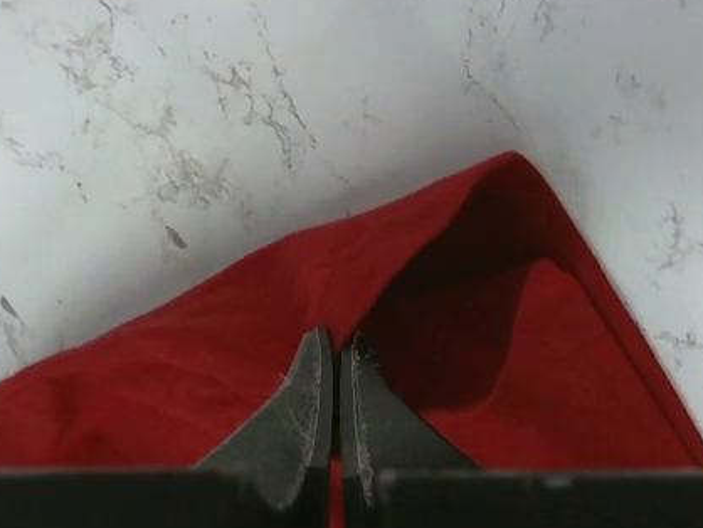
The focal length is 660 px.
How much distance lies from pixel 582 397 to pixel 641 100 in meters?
0.094

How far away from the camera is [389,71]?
0.711 ft

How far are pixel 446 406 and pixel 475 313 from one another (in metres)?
0.033

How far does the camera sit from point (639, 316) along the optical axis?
0.663 ft

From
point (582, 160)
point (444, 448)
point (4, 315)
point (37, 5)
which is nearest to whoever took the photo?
point (444, 448)

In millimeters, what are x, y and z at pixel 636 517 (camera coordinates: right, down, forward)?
(14, 13, 33)

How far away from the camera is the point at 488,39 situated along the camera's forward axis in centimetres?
20.0

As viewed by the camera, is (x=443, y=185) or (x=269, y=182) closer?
(x=443, y=185)

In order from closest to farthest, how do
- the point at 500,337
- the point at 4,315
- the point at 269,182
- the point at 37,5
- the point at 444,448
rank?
the point at 444,448 → the point at 500,337 → the point at 269,182 → the point at 37,5 → the point at 4,315

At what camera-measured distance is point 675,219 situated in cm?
19.1

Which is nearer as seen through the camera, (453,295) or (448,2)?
(448,2)

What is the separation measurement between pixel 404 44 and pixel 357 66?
0.060ft

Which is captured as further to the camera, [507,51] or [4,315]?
[4,315]

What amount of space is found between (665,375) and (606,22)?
10.8cm

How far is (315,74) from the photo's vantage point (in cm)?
22.9

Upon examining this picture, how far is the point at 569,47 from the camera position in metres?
0.191

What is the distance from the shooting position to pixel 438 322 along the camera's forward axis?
0.736 feet

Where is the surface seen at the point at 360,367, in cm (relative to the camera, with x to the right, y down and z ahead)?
(0.2, 1.9, 12.0)

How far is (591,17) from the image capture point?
0.611ft

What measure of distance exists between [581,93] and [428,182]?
5.5 centimetres

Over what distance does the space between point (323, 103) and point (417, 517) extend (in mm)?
209

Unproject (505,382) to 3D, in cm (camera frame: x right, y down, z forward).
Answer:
(5.1, 3.9, 21.9)

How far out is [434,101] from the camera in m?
0.213
